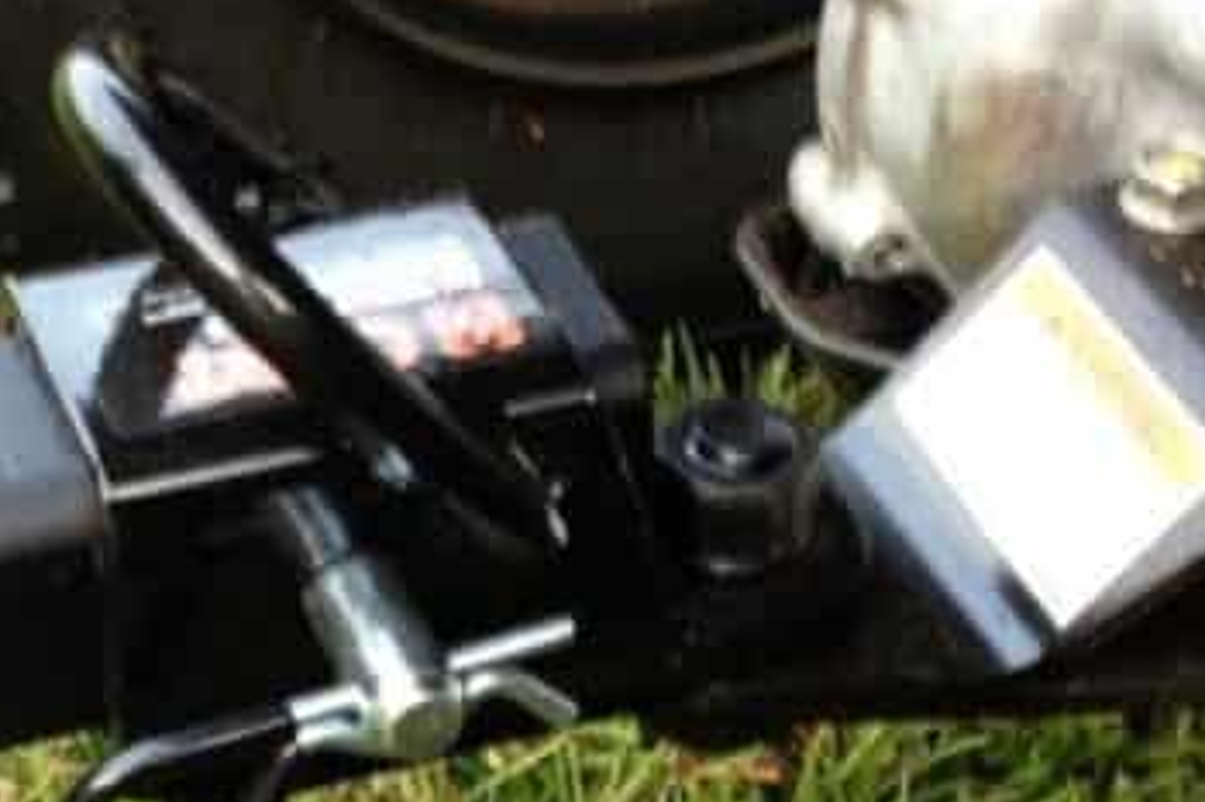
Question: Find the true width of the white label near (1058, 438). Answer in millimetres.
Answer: 52 mm, roughly.

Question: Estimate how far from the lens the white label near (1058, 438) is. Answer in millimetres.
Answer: About 1141 mm from the camera.

